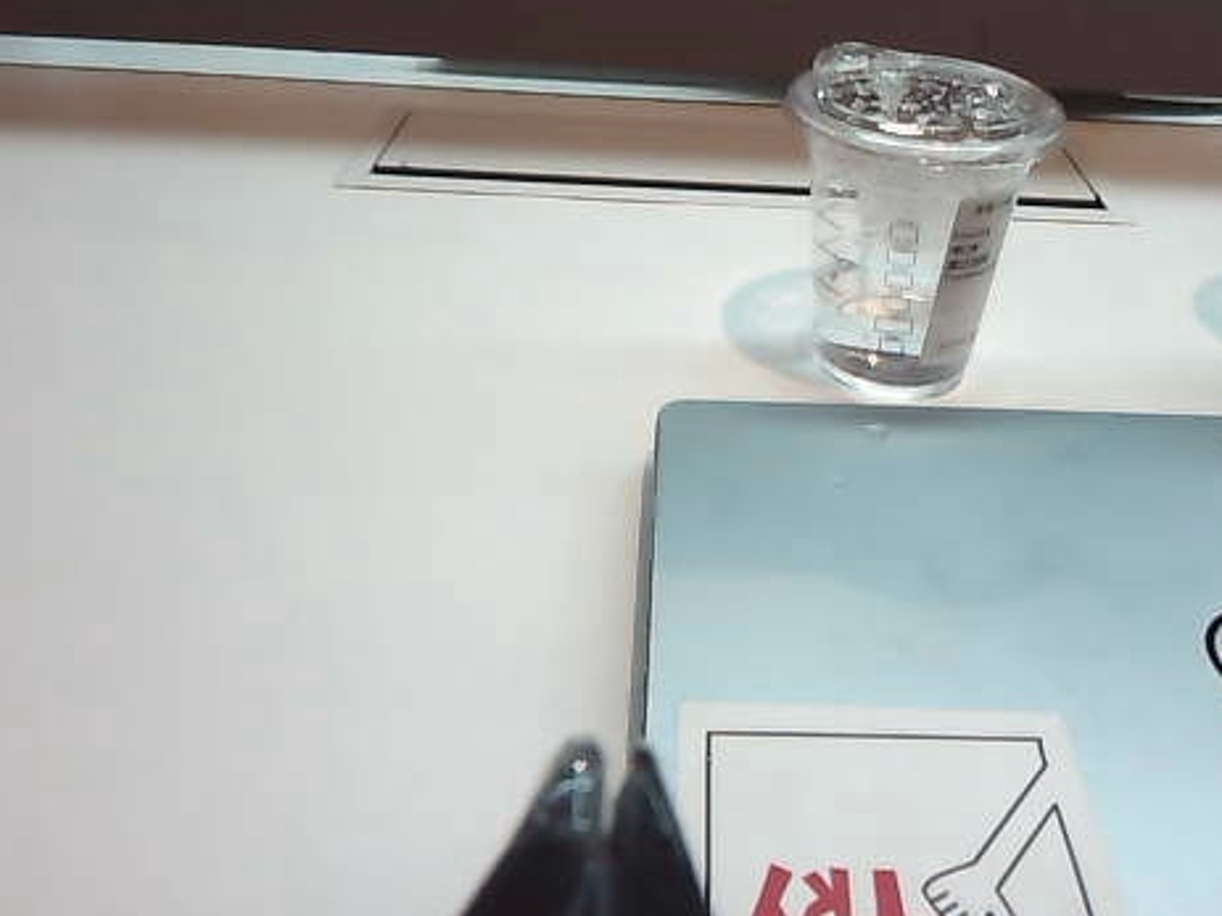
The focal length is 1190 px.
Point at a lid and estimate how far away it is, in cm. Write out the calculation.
Pixel: (874, 96)
Edges: (793, 83), (1058, 129)
Size in the image = √((1058 − 793)² + (129 − 83)²) = 269 px
Physical size ≈ 9.2 cm
Distance = focal length × physical size ÷ size in the image = 1190 × 9.2 ÷ 269 = 40.7 cm
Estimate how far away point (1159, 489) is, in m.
0.37
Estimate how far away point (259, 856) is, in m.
0.26
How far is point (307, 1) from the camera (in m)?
0.69
